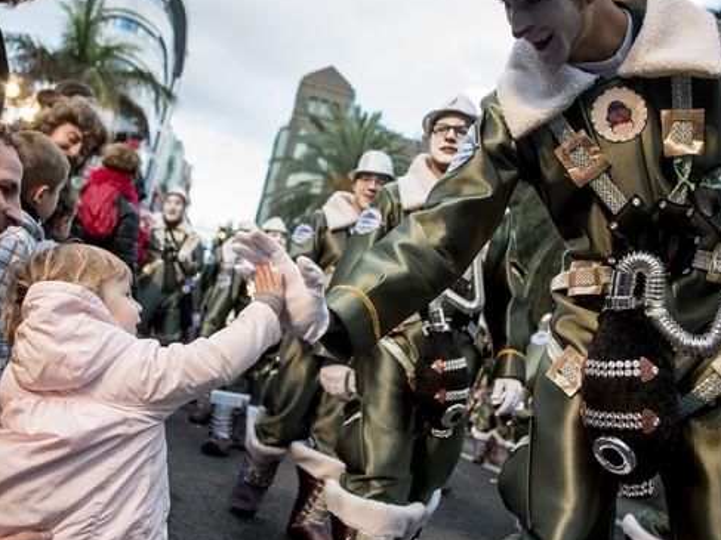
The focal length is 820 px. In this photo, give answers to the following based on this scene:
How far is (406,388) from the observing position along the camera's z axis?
3.91 m

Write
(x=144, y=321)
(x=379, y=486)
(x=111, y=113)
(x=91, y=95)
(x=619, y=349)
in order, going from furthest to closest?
1. (x=111, y=113)
2. (x=144, y=321)
3. (x=91, y=95)
4. (x=379, y=486)
5. (x=619, y=349)

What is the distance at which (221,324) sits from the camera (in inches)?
312

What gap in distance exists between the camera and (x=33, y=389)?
83.2 inches

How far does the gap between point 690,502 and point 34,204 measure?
8.57ft

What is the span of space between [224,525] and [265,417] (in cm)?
72

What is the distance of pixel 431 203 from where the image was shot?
264cm

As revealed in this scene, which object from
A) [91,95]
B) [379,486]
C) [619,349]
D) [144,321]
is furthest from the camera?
[144,321]

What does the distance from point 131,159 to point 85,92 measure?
57cm

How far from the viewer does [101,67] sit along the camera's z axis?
73.8ft

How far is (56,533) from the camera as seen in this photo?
198 cm

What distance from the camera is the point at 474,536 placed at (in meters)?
6.34

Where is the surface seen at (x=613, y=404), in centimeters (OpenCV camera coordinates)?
(66, 35, 216)

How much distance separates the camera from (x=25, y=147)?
10.5 ft

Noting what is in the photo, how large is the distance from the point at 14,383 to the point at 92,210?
2.87m

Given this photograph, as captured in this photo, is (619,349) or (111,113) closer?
(619,349)

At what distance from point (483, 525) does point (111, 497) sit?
5445mm

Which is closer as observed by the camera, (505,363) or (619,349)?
(619,349)

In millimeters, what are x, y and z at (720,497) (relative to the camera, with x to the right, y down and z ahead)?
(963, 610, 2236)

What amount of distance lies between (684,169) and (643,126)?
0.17 m

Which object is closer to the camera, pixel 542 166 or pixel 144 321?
pixel 542 166

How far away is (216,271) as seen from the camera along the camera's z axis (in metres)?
11.1

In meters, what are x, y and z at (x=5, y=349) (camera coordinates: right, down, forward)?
(-1.29, 0.29, 2.95)
